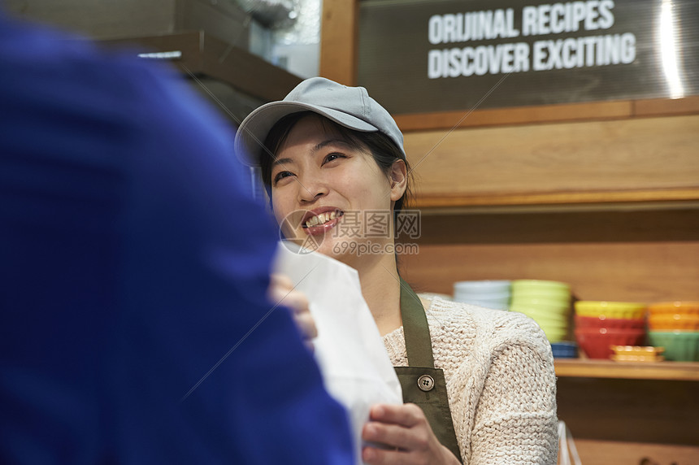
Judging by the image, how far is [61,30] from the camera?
1.20 feet

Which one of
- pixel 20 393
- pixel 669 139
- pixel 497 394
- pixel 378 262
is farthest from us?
pixel 669 139

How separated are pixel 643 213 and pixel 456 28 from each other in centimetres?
87

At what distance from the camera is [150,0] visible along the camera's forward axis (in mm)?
2299

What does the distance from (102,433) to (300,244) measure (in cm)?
75

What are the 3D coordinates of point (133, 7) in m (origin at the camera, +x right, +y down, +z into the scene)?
(-0.75, -0.78, 2.32)

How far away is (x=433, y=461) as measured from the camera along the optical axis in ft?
2.10

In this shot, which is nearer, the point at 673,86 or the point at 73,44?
the point at 73,44

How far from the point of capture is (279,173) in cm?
112

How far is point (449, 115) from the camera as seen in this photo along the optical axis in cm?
224

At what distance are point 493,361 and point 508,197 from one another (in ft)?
3.72

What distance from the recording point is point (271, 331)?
363 millimetres

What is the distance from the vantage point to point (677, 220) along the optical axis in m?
2.08

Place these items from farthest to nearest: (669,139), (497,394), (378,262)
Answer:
1. (669,139)
2. (378,262)
3. (497,394)

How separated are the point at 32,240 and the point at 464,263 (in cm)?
205

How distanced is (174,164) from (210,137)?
0.03 m

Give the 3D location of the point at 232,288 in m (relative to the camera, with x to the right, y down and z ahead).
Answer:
(-0.06, 0.03, 0.34)

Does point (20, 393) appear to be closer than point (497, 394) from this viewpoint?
Yes

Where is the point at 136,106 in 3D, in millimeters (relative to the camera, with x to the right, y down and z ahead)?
(-103, -61, 325)

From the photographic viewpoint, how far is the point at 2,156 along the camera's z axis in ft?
1.00

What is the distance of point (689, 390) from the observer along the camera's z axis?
2.01m

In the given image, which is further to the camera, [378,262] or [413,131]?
[413,131]

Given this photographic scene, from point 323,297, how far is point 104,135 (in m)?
0.26
